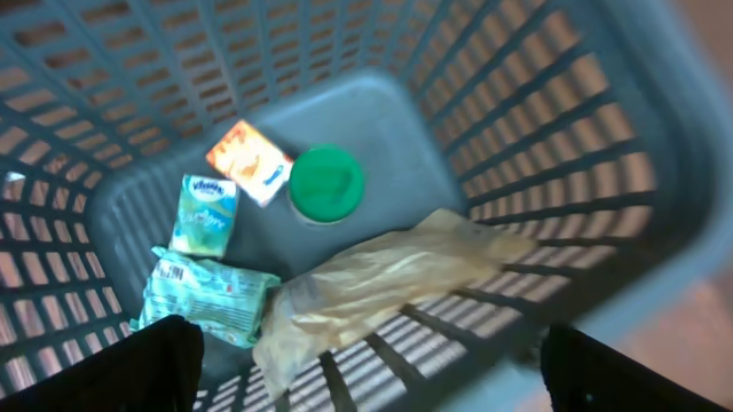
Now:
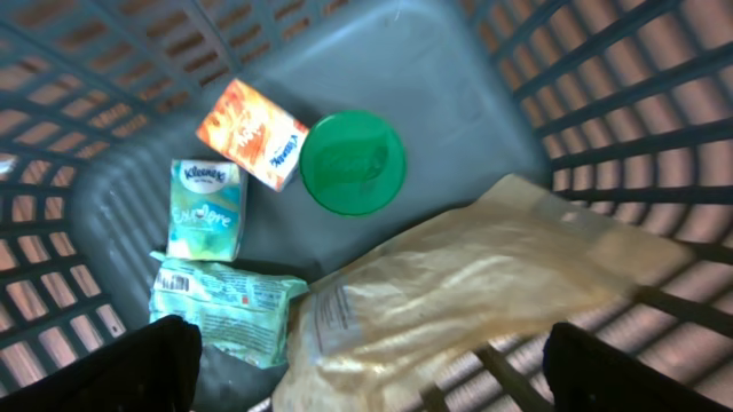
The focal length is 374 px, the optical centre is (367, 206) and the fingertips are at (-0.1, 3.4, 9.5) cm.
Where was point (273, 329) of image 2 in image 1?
[251, 310]
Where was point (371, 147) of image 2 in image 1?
[341, 172]
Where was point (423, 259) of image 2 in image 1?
[372, 257]
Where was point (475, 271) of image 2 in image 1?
[409, 261]
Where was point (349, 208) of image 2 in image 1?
[321, 213]
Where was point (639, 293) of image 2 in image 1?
[507, 266]
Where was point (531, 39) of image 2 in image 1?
[452, 113]
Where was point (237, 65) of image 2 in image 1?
[243, 111]
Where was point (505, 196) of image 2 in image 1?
[436, 222]
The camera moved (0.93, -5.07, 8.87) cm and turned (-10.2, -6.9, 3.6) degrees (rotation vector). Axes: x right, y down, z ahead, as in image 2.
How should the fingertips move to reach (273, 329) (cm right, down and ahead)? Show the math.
Match in image 1: (251, 310)
Lens distortion: small
Corrected for the turn = (251, 310) rotated by (10.2, 6.9, -3.6) degrees = (306, 244)
Shift in y = 244 − 329 = -85 px
Pixels from centre = 244 − 206 = 38 px
Depth = (focal length × move down − pixels from centre × move ahead) ÷ shift = (374 × (-5.07) − 38 × 8.87) ÷ (-85) = (-1896.18 − 337.06) ÷ (-85) = -2233.24 ÷ (-85) = 26.3 cm
Right of the camera = (x − centre x) × depth ÷ focal length = (273 − 367) × 26.3 ÷ 374 = -6.6 cm
Down from the camera = (y − centre y) × depth ÷ focal length = (329 − 206) × 26.3 ÷ 374 = 8.6 cm
From the fingertips = (right, down, depth) − fingertips = (-6.6, 8.6, 26.3) − (-0.1, 3.4, 9.5) = (-6.5, 5.2, 16.8) cm
Would the fingertips close on that exact spot? no
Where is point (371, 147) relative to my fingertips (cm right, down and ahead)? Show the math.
Match in image 1: (341, 172)
Lens distortion: small
Corrected for the turn = (341, 172) rotated by (10.2, 6.9, -3.6) degrees = (382, 103)
Shift in y = 103 − 147 = -44 px
Pixels from centre = 103 − 206 = -103 px
Depth = (focal length × move down − pixels from centre × move ahead) ÷ shift = (374 × (-5.07) − (-103) × 8.87) ÷ (-44) = (-1896.18 − (-913.61)) ÷ (-44) = -982.57 ÷ (-44) = 22.3 cm
Right of the camera = (x − centre x) × depth ÷ focal length = (371 − 367) × 22.3 ÷ 374 = 0.2 cm
Down from the camera = (y − centre y) × depth ÷ focal length = (147 − 206) × 22.3 ÷ 374 = -3.5 cm
From the fingertips = (right, down, depth) − fingertips = (0.2, -3.5, 22.3) − (-0.1, 3.4, 9.5) = (0.3, -6.9, 12.8) cm
Would the fingertips close on that exact spot? no
